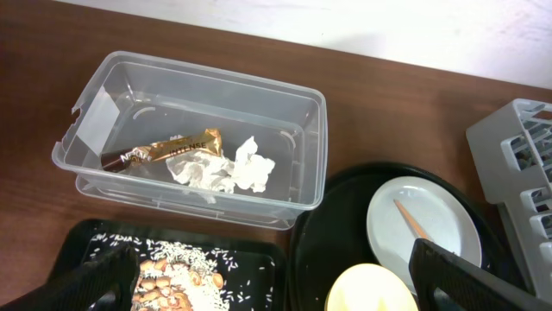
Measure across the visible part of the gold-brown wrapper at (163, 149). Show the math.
True size ~ 16.5 cm
Edge pixels: (101, 159), (221, 141)
Size in pixels = sqrt((221 - 101)**2 + (159 - 141)**2) = 121 px
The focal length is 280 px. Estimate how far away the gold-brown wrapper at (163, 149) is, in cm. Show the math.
Distance = focal length * true size / size in pixels = 280 * 16.5 / 121 = 38.2 cm
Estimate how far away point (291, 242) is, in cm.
39.5
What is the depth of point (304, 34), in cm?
60.0
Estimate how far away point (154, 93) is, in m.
0.469
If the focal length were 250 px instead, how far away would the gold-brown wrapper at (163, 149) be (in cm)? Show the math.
Distance = focal length * true size / size in pixels = 250 * 16.5 / 121 = 34.1 cm
